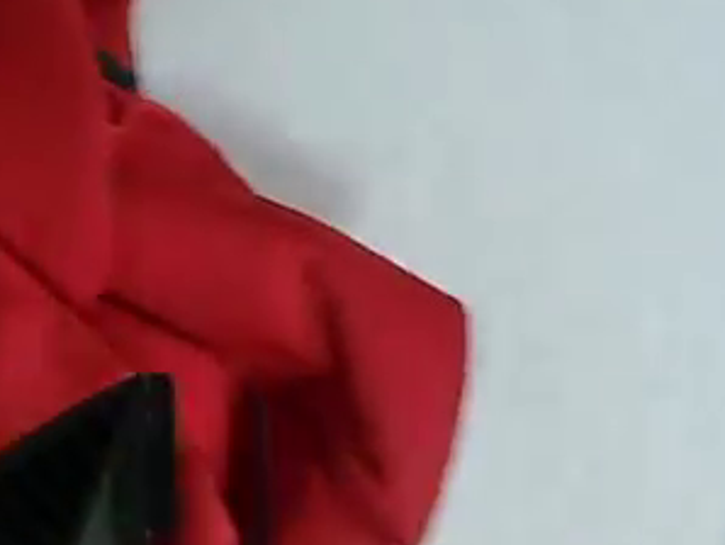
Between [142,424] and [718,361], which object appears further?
[718,361]

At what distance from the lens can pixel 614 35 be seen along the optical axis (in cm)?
26.9

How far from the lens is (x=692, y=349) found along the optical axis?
27.5 centimetres

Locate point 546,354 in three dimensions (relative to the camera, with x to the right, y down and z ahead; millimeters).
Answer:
(42, 19, 267)

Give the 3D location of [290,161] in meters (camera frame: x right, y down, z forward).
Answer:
(-0.016, -0.025, 0.252)

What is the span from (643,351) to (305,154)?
0.302ft

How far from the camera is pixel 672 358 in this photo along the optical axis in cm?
27.4

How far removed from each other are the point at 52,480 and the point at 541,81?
0.602 feet

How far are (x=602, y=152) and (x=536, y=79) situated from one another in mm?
23

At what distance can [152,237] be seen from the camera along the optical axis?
0.207 metres

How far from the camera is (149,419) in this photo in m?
0.124

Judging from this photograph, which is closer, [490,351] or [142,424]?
[142,424]

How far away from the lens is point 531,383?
0.266 metres

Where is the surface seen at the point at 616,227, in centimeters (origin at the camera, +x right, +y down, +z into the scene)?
(5.9, -1.1, 27.0)

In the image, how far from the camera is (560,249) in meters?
0.267

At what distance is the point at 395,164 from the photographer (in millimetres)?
257

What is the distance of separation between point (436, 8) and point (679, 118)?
0.063 metres

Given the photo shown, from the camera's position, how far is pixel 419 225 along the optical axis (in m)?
0.259

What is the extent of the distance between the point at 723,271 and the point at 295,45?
0.374 ft
